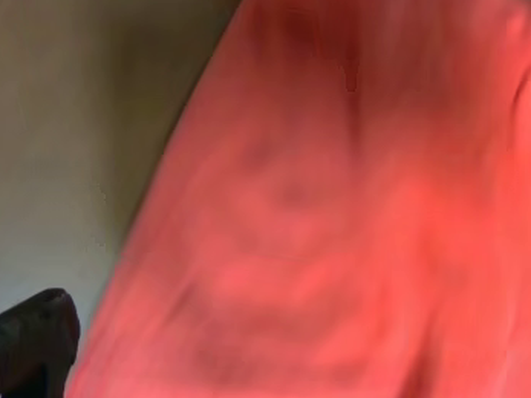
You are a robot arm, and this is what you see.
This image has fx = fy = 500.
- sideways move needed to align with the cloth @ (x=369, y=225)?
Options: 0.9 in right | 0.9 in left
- 0.9 in right
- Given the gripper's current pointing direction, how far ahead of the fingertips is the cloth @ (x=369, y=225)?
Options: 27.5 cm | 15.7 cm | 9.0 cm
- 9.0 cm
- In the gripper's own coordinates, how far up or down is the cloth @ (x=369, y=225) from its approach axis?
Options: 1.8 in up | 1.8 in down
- 1.8 in down
